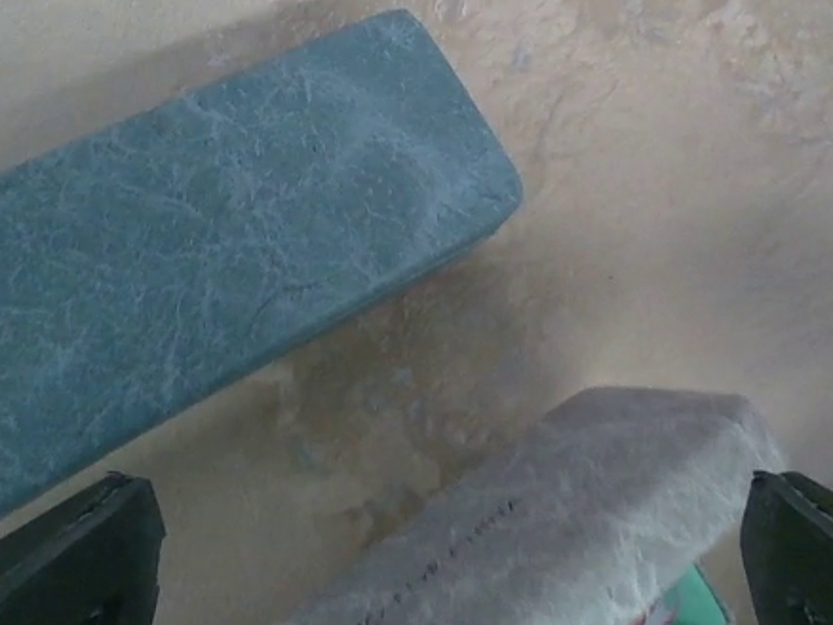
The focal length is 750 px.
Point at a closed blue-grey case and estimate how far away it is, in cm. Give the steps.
Position in the image: (156, 272)
Edge pixels: (80, 139), (221, 386)
Size in the image = √((221 - 80)² + (386 - 139)²) = 284 px
True size ≈ 6.5 cm
Depth = focal length × true size / size in the image = 750 × 6.5 / 284 = 17.2 cm
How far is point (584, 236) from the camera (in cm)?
23.9
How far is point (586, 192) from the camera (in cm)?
24.3
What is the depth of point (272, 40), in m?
0.225
